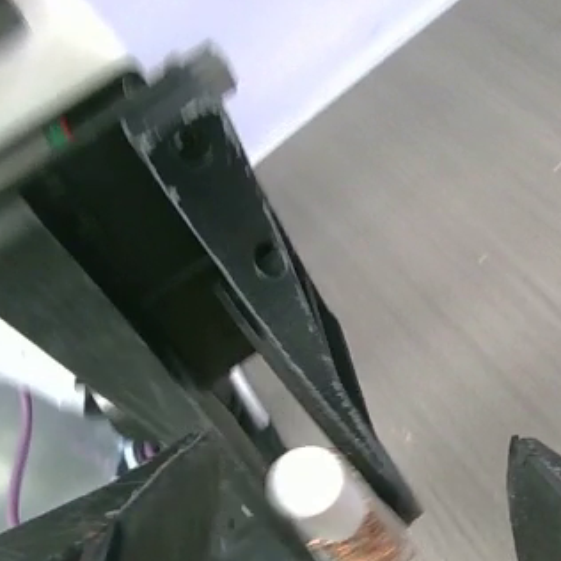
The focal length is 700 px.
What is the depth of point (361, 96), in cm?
69.4
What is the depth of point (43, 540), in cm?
8.5
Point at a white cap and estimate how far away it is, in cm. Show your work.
Position in the image: (311, 489)
Opposite edges: (291, 521), (345, 467)
Apparent size = sqrt((345 - 291)**2 + (521 - 467)**2) = 76 px
Physical size ~ 1.6 cm
Depth = focal length * physical size / apparent size = 700 * 1.6 / 76 = 14.7 cm
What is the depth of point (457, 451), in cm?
49.9
